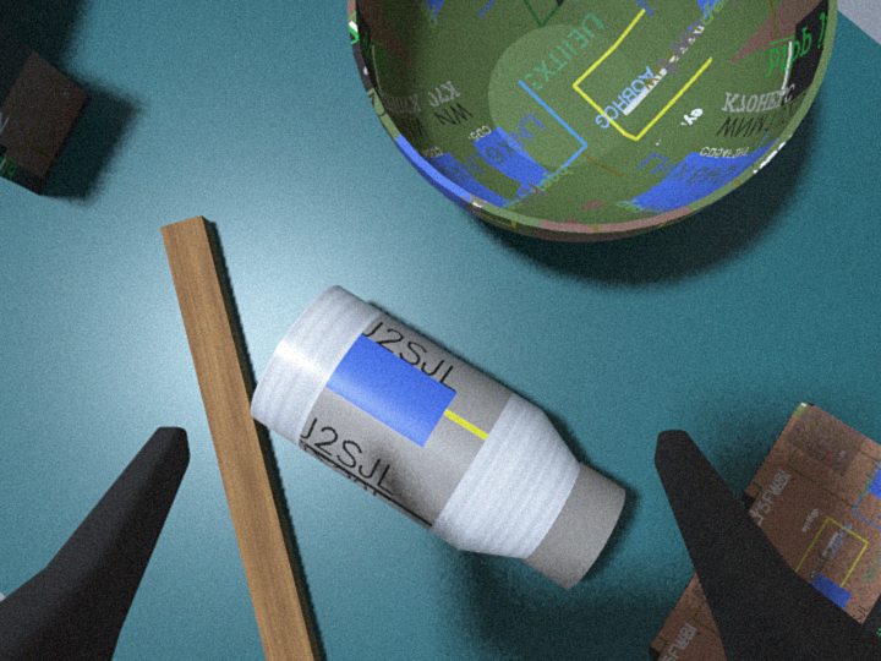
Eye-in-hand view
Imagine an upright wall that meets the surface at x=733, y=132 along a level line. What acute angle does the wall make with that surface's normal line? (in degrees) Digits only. 64
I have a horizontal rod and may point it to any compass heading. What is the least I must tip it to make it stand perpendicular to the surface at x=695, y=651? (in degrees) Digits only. 90
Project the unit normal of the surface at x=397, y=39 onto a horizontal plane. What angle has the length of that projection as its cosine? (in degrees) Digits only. 26
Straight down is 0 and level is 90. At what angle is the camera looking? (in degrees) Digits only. 6
